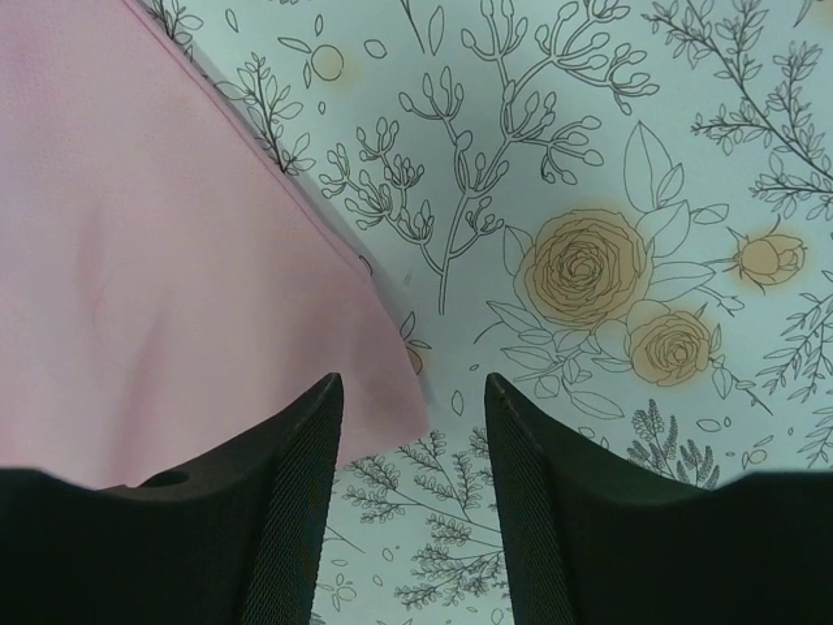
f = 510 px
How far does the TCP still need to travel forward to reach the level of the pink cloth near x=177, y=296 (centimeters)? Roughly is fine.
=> about 3 cm
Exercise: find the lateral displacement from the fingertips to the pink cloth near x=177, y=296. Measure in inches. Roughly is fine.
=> left by 3 in
